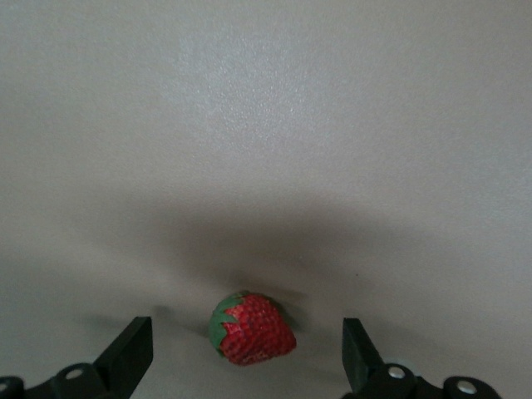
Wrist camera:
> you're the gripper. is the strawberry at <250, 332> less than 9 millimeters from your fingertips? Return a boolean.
False
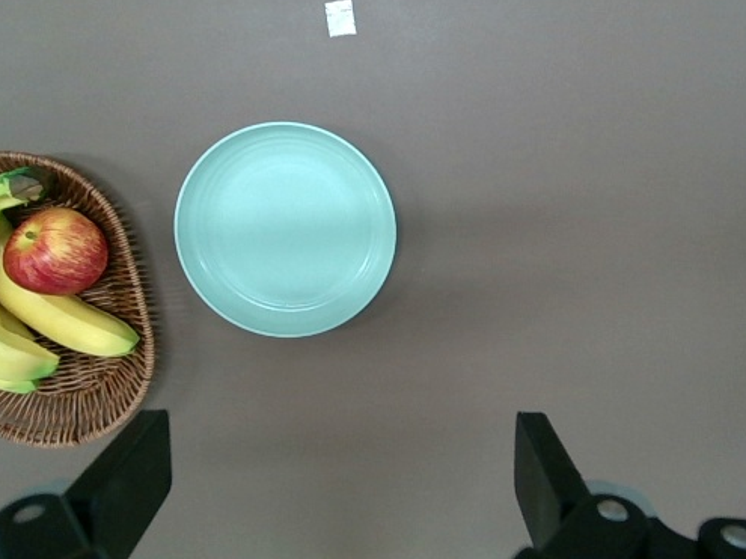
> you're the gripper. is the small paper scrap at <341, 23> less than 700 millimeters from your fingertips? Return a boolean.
True
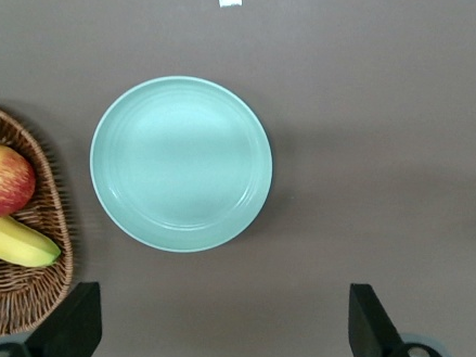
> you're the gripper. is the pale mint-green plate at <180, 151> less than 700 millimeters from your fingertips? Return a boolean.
True
